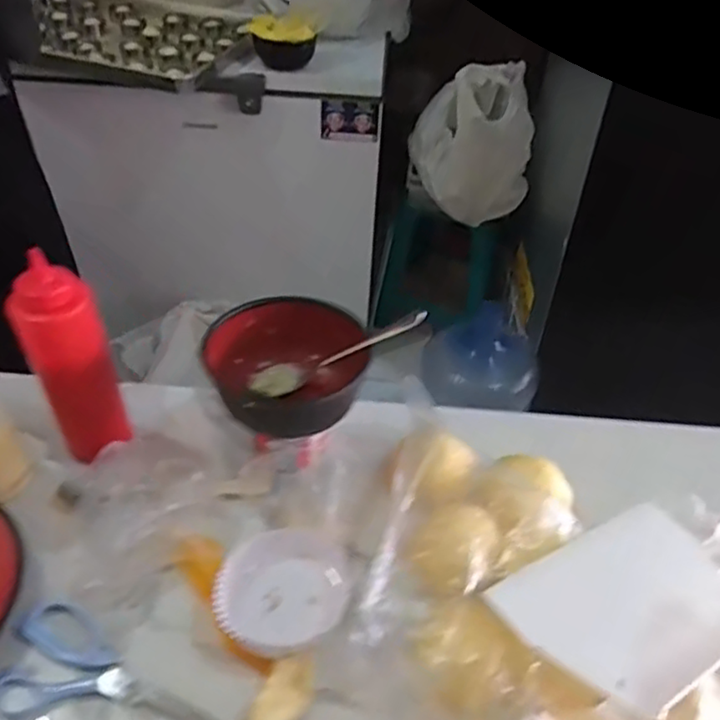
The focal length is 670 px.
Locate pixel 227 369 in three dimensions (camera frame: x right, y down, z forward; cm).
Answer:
(-12.1, 0.9, 61.2)

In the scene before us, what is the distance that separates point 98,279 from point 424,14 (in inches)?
59.31

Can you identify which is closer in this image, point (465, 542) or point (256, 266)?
point (465, 542)

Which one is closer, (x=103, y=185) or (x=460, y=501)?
(x=460, y=501)

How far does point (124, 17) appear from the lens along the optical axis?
156.1 centimetres

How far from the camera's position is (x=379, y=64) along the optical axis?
1.478 metres

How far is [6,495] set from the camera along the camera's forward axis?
0.609 meters

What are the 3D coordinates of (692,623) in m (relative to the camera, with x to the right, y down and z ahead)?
(0.241, 0.191, 0.484)

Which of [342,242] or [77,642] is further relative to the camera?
[342,242]

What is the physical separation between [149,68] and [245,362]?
3.268 ft

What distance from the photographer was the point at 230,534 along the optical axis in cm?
61.3

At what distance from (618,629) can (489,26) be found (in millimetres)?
2312

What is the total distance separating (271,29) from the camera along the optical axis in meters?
1.433

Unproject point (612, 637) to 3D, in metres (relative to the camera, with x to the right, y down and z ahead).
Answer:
(0.178, 0.195, 0.471)

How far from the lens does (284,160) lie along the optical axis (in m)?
1.552

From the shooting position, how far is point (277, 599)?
1.748 feet

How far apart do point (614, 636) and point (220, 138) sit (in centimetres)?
135.0

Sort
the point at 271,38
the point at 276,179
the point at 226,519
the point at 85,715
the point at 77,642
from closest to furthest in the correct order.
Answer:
the point at 85,715 → the point at 77,642 → the point at 226,519 → the point at 271,38 → the point at 276,179

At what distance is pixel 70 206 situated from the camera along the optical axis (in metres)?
1.521

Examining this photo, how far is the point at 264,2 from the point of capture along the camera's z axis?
4.904 ft

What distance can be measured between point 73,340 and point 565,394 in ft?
4.286

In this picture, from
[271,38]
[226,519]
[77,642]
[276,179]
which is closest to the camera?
[77,642]

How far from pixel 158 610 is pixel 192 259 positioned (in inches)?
48.93
